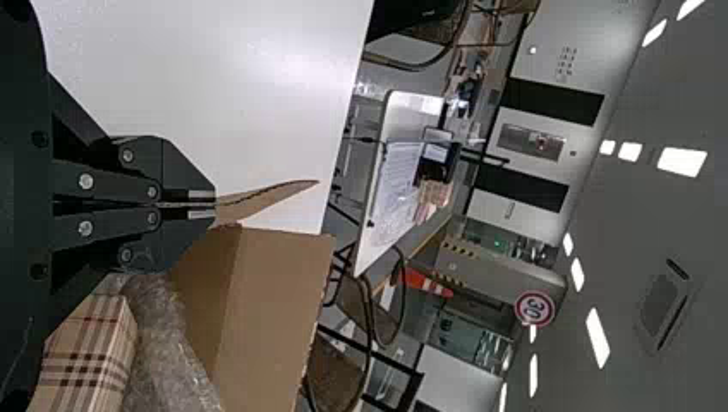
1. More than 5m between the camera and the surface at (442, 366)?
Yes
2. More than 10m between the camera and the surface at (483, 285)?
No
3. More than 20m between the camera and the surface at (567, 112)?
No
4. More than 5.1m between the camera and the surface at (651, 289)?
No
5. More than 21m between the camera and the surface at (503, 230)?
No
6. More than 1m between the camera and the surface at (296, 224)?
No
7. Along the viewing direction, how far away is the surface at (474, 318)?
Approx. 11.14m
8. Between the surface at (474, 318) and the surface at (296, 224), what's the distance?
Approx. 11.64m
